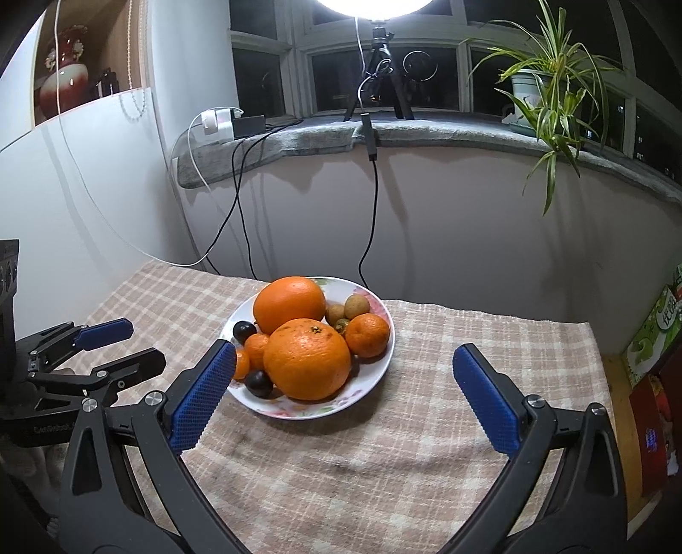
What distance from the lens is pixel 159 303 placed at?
35.3cm

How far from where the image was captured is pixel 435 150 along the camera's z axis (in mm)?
329

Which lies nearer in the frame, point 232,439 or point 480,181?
point 232,439

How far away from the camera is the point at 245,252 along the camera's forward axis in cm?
57.6

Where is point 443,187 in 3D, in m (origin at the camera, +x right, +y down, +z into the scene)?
(0.149, -0.121, 0.357)

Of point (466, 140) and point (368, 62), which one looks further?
point (368, 62)

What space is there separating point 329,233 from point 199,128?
427 millimetres

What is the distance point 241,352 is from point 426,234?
32.6cm

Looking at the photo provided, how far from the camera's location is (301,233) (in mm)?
492

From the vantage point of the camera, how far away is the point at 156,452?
0.041 meters

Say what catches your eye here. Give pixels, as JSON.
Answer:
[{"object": "cable", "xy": [374, 221]}]

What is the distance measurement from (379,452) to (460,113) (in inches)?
41.56

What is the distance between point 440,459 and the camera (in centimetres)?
15.8

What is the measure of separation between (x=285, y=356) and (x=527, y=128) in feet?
1.504

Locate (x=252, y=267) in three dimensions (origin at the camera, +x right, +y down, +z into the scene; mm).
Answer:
(-214, -5, 595)

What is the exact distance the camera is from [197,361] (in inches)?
10.40

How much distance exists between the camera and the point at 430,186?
14.33 inches

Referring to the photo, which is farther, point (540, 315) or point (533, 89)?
point (540, 315)
